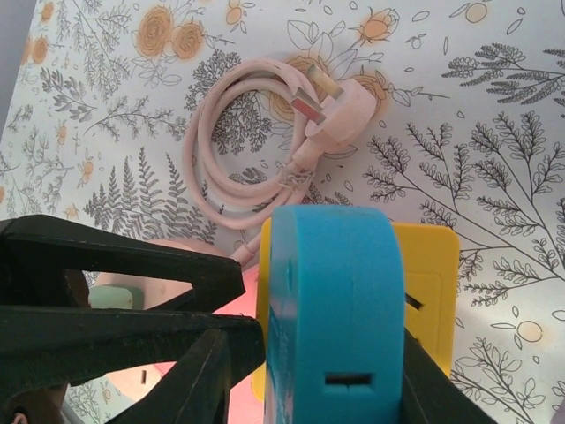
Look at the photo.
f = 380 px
1. Okay, the surface at (x=418, y=42) versus the surface at (x=399, y=394): which one's closer to the camera?
The surface at (x=399, y=394).
2. Quick one: how much further out is the surface at (x=66, y=49) than the surface at (x=506, y=116)? A rough figure will do.
Approximately 0.18 m.
3. Work out how much farther the surface at (x=11, y=177) lies from the camera than the surface at (x=154, y=282) does. A rough figure will do.
Approximately 0.18 m.
4. Say how far the surface at (x=399, y=394) is from the surface at (x=506, y=116). A rough figure will do.
Approximately 0.16 m.
5. Estimate depth: the surface at (x=480, y=314). A rough figure will do.
Approximately 0.18 m.
6. Distance from the surface at (x=418, y=42) to the surface at (x=480, y=314)? A rough figure will do.
Approximately 0.14 m.
7. Checking: how far is the surface at (x=154, y=282) from the surface at (x=11, y=177)? A rough figure will do.
Approximately 0.30 m.
